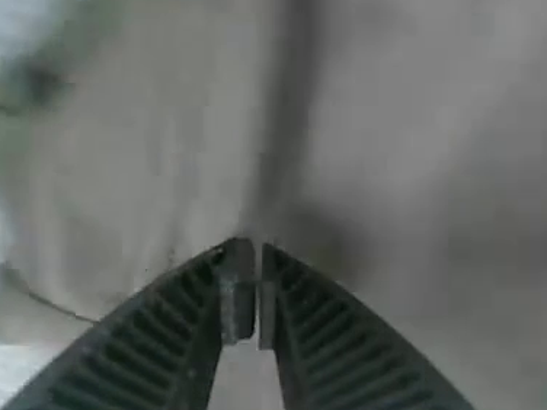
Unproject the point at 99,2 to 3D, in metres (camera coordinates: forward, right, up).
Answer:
(0.140, -0.037, 0.044)

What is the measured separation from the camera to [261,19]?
136 mm

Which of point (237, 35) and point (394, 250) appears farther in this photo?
point (394, 250)

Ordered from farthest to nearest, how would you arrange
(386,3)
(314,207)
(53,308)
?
(53,308) > (314,207) > (386,3)

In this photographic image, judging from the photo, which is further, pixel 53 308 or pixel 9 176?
pixel 53 308

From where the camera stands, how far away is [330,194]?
6.17 inches

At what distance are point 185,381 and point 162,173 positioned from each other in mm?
68

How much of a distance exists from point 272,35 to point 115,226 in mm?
62

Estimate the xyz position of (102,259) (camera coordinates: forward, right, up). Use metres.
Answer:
(0.169, -0.043, -0.014)

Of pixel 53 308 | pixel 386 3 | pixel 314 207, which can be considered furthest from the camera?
pixel 53 308

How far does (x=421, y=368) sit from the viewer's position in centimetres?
9.7

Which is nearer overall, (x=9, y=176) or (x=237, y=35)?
(x=237, y=35)

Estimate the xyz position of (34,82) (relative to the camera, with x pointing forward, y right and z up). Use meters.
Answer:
(0.150, -0.055, 0.028)

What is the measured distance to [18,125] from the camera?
156 mm

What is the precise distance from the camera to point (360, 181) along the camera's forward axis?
0.508ft

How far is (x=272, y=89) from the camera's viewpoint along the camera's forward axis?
0.14 metres

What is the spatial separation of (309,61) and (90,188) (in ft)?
0.20

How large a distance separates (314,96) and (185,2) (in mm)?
35

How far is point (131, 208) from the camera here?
0.16 m

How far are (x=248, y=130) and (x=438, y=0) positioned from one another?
5.0 centimetres

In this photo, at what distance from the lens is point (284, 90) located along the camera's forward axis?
5.69 inches

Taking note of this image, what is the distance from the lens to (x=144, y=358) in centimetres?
10.0

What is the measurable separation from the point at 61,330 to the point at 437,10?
13.3 centimetres
